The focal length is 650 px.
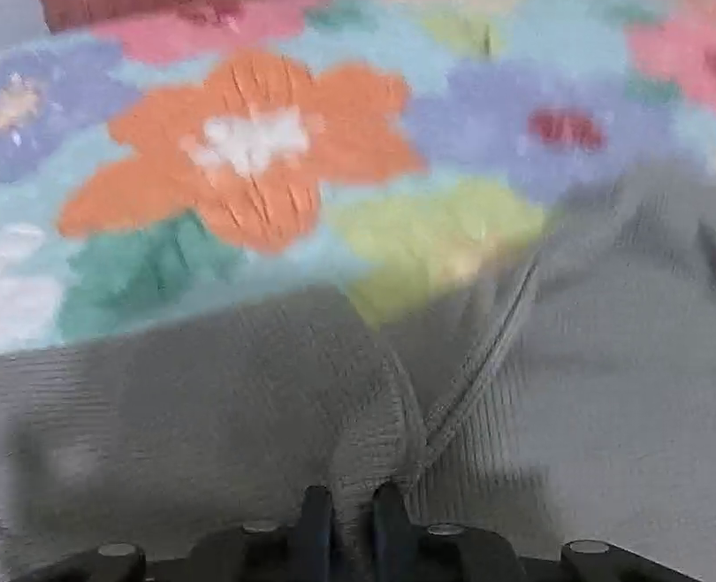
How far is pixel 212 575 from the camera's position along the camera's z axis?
0.08m

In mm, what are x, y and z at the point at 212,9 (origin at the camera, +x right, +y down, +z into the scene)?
(-100, -200, 428)

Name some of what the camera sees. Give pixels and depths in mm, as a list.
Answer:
- grey garment (711, 376): 171 mm

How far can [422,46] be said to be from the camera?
391 mm

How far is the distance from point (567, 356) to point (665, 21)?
42.7 cm

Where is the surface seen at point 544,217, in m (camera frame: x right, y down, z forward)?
(0.078, -0.032, 0.269)

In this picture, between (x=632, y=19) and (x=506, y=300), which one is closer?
(x=506, y=300)

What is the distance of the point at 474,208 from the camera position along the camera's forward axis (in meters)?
0.27

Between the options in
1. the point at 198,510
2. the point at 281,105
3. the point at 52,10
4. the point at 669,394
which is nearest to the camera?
the point at 198,510

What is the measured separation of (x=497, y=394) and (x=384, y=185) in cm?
14.1

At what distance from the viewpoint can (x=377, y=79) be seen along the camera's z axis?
0.36m

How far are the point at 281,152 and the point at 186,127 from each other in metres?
0.06

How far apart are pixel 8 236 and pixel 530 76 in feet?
0.98

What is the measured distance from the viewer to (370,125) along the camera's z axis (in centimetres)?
32.1

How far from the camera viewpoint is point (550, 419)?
6.31 inches

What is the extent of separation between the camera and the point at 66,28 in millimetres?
469

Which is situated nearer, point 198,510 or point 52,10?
point 198,510

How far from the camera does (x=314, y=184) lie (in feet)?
0.92
